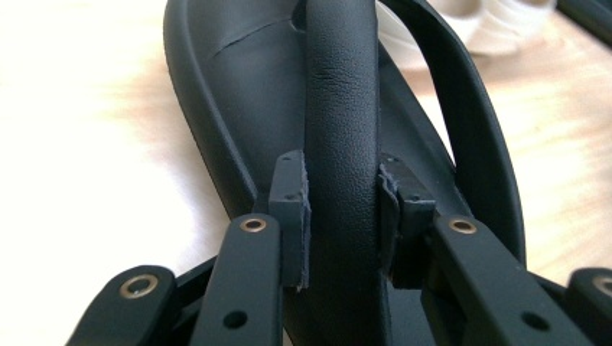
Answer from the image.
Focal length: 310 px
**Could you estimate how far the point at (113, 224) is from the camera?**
15.9 cm

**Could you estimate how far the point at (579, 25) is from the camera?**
38.1 cm

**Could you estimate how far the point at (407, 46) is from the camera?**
21.6 cm

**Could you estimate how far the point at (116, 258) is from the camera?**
15.4 cm

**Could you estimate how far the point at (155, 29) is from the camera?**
20.6 cm

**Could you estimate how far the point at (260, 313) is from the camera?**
5.0 cm

